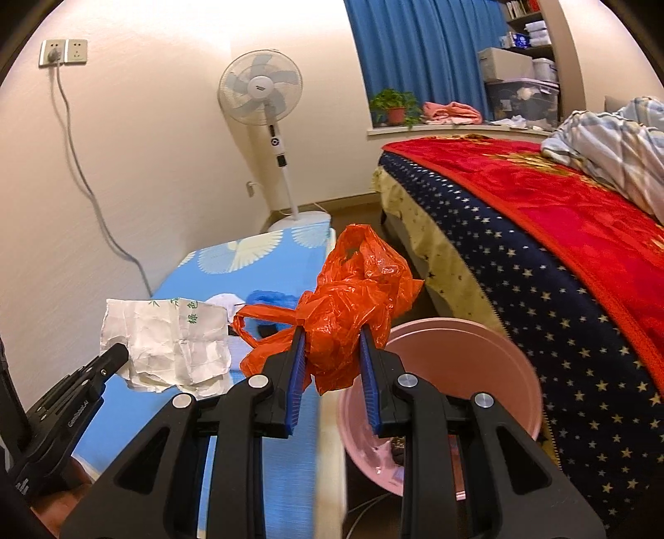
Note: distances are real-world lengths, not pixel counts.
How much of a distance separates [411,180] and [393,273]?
1.936 feet

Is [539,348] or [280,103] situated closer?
[539,348]

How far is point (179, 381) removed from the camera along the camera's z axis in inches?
7.29

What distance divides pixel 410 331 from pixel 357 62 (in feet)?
5.311

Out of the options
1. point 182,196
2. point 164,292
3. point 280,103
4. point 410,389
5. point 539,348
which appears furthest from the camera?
point 280,103

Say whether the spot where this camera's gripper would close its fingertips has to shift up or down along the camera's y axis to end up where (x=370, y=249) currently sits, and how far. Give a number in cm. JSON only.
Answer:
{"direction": "up", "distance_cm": 5.2}

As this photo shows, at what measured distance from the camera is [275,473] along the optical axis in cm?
19.5

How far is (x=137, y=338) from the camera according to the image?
0.582 ft

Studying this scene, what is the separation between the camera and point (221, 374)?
216mm

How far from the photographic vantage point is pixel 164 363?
0.181m

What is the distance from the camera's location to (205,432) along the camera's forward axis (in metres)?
0.060

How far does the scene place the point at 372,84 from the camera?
175.0 cm

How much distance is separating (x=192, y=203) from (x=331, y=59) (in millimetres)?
1235

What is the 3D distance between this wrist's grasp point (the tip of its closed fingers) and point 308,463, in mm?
166

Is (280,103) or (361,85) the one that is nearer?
(280,103)

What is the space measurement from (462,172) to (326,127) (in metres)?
1.215

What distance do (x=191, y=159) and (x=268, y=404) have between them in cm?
99.2

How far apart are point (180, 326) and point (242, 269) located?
383mm

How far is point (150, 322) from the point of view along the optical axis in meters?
0.193

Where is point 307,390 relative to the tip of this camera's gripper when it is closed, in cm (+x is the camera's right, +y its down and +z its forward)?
(-2.9, 10.1, 14.6)

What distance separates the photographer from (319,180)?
1608 mm

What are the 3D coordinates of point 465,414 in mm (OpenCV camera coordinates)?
(42, 45, 63)

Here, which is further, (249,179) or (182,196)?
(249,179)

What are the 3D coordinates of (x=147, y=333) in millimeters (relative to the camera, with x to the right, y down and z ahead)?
(-170, 57, 186)

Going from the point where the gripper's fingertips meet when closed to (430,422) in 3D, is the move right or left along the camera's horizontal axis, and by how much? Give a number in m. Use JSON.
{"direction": "right", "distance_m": 0.025}

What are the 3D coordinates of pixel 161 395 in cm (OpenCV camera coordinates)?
(-26.0, 18.8, 29.3)

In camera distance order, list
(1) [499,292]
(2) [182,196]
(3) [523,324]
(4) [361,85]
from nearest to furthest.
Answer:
(3) [523,324]
(1) [499,292]
(2) [182,196]
(4) [361,85]
